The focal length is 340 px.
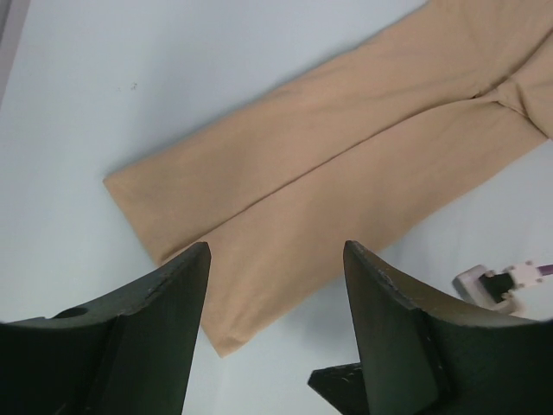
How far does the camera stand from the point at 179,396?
10.7 cm

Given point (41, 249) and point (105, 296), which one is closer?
point (105, 296)

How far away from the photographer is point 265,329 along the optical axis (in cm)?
35.6

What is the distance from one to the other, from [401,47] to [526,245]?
287 millimetres

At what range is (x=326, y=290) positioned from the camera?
1.198 feet

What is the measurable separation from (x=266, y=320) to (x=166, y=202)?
0.522 ft

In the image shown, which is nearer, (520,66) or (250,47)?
(250,47)

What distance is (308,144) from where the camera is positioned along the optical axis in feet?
1.161

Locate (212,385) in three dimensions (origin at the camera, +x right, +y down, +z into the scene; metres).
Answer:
(-0.070, 0.187, 0.350)

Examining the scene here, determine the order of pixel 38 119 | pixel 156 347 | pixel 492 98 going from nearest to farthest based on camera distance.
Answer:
pixel 156 347
pixel 38 119
pixel 492 98

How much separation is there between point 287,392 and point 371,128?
0.301 metres

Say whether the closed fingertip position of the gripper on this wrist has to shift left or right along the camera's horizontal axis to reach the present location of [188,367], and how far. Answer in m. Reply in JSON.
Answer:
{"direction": "left", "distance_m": 0.030}

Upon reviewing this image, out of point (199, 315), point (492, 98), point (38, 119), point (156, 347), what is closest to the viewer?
point (156, 347)

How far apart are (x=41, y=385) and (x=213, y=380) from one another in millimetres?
340

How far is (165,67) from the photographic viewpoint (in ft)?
1.077

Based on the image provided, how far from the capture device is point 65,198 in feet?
1.052

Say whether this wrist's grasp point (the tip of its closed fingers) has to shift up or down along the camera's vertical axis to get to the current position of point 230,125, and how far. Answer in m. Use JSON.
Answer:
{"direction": "up", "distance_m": 0.099}

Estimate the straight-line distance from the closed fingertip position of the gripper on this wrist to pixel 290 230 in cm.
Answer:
20.4

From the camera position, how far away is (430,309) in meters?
0.075

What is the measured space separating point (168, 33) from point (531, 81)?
0.414 meters

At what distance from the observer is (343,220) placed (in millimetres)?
364

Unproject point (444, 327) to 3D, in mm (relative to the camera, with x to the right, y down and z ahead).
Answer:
(30, 22, 61)

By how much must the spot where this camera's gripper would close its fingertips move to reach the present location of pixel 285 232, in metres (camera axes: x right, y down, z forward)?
(0.009, 0.008, 0.203)

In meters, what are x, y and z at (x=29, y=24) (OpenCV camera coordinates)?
(-0.227, -0.167, 0.308)

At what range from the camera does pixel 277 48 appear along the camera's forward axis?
0.348 metres

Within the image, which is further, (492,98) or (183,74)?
(492,98)

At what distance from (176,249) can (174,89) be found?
0.516 feet
